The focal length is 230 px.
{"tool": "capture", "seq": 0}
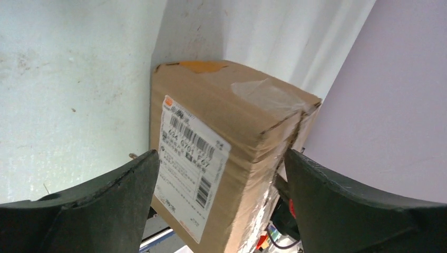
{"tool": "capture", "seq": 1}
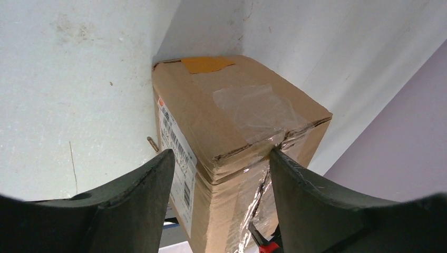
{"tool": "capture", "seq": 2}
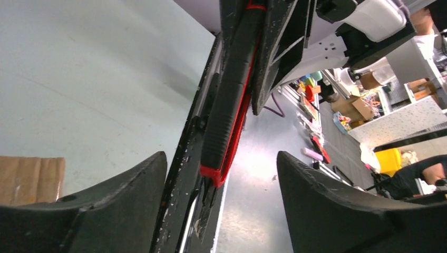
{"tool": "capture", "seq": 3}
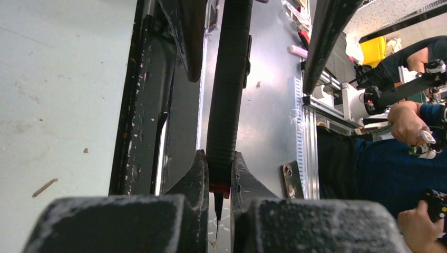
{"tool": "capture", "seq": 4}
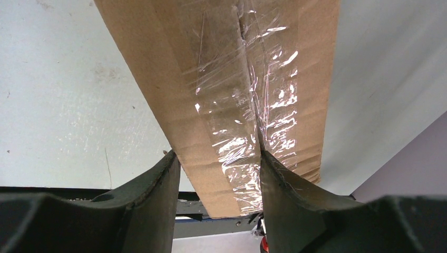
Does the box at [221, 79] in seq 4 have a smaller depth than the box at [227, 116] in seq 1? Yes
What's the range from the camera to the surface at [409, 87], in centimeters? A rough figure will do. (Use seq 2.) 365 cm
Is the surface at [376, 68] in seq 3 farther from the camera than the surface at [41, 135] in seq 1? Yes
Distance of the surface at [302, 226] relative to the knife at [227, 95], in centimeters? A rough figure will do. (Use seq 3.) 10 cm
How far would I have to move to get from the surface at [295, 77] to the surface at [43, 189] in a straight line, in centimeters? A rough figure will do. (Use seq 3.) 66 cm
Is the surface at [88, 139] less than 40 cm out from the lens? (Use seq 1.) Yes
